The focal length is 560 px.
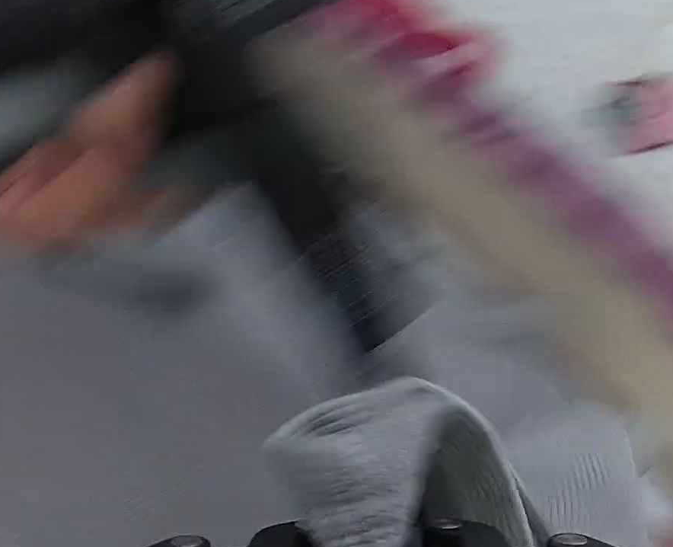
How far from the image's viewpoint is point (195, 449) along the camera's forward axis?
0.18m

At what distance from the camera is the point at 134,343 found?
0.21 m

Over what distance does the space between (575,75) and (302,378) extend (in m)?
0.32

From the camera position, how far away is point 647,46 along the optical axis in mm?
351

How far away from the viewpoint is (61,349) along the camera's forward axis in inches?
7.64

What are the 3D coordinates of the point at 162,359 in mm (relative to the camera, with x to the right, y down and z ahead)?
(-65, 30, 205)

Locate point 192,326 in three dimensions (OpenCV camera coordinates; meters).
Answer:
(-0.058, 0.020, 0.225)

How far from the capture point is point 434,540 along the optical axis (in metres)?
0.09

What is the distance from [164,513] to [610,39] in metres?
0.42

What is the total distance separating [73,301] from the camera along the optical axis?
21.5 centimetres

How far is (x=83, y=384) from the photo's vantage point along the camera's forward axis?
0.604 feet

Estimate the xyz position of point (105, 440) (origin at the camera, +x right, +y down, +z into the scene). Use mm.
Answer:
(-76, 51, 168)

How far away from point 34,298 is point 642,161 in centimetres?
39.0

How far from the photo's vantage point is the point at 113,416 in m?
0.18

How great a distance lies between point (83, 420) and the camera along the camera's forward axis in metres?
0.17
